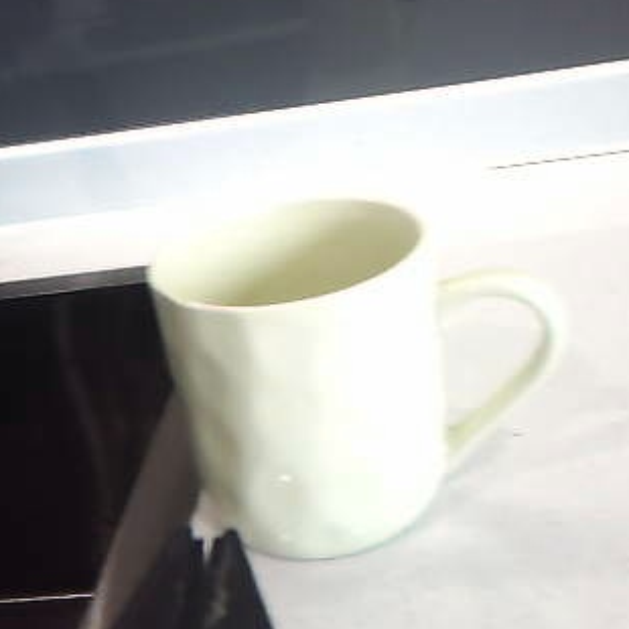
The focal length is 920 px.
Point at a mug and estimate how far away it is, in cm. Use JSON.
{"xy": [297, 309], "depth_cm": 24.9}
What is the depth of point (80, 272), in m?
0.544
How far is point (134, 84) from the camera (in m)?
0.626
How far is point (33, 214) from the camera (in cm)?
63.9
